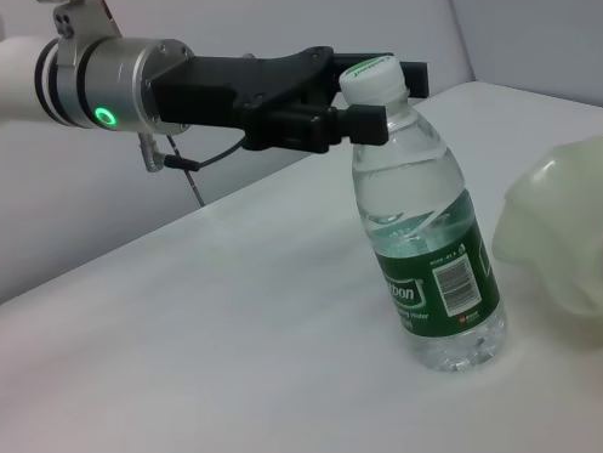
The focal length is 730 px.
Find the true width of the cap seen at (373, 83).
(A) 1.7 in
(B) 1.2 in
B
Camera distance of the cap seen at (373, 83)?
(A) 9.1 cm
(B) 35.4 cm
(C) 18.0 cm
B
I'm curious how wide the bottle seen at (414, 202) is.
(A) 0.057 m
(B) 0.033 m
A
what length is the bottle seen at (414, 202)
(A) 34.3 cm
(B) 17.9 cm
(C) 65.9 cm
B
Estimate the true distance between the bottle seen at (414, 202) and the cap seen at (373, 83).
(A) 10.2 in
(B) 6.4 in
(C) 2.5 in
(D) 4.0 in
C
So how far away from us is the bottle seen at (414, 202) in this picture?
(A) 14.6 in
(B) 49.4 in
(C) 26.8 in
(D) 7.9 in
A
